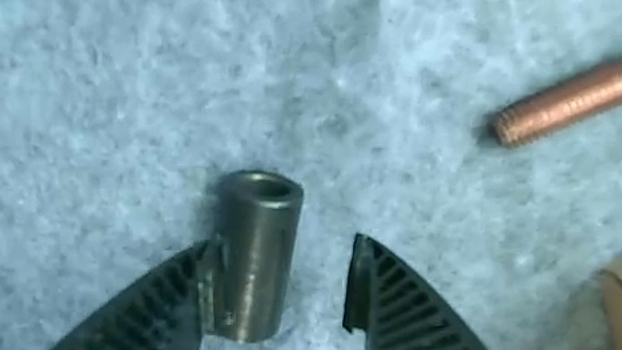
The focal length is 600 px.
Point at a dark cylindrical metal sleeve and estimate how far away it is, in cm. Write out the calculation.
Location: (259, 200)
Opposite edges: (250, 340), (263, 172)
Apparent span = √((263 − 250)² + (340 − 172)²) = 169 px
True span ≈ 3.5 cm
Distance = focal length × true span ÷ apparent span = 600 × 3.5 ÷ 169 = 12.4 cm
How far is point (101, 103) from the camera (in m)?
0.128
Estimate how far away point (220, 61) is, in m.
0.126
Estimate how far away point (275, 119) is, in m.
0.131
